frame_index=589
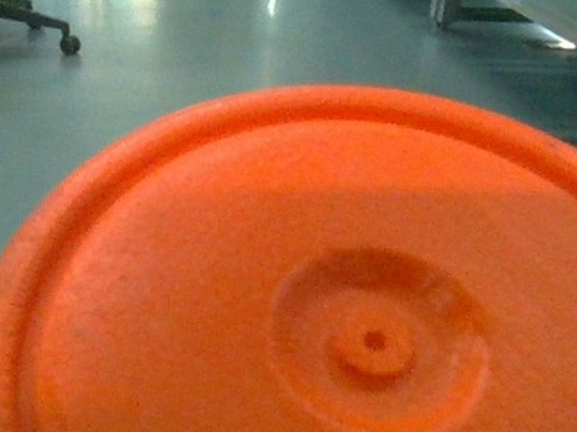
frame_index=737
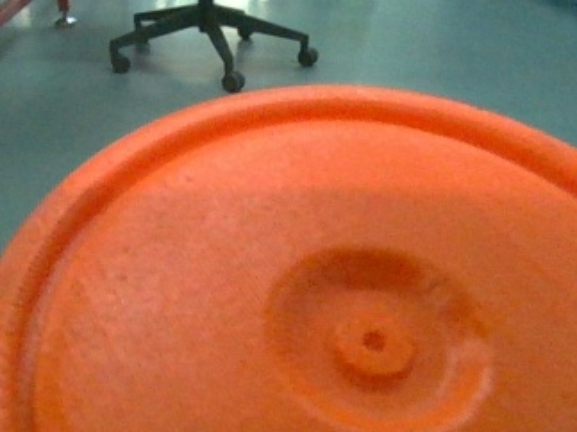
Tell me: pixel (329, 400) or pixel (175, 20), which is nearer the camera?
pixel (329, 400)
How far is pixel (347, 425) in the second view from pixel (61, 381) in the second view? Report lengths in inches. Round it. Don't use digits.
one inch
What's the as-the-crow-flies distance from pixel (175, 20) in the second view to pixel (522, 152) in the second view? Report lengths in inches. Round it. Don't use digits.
eighty-eight inches
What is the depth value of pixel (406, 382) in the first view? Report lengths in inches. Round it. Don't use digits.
three inches
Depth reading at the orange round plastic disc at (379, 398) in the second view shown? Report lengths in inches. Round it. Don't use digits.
three inches
